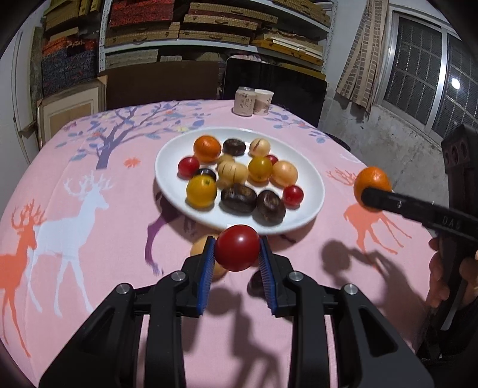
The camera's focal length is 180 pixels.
[request] Someone says the yellow round fruit @ <201, 192> is nearer to the camera than the paper cup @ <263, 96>. Are they right?
[reply] yes
[request] By the rule that equal-sized things look smaller with distance, which of two equal-sized objects at these positions would seem largest, the paper cup or the red tomato @ <238, 245>?
[reply] the red tomato
